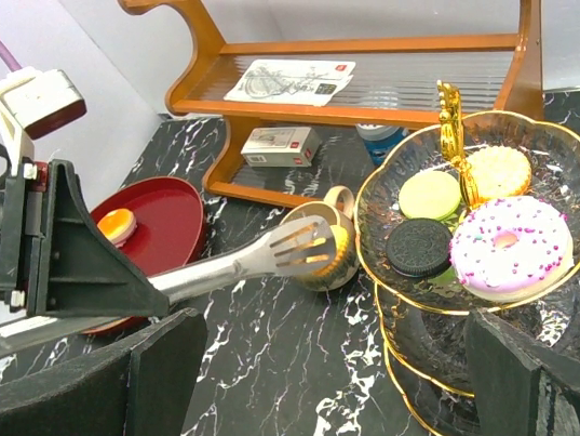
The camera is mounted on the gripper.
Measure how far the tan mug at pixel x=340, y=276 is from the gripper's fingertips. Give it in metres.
0.413 m

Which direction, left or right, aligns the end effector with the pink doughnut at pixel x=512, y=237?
right

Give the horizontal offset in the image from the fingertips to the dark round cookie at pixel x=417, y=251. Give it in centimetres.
right 4.9 cm

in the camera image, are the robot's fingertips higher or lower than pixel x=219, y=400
higher

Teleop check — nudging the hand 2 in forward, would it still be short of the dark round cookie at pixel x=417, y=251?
yes

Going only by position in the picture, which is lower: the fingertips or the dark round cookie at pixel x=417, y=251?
the fingertips

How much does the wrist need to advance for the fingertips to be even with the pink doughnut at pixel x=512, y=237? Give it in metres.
0.098 m

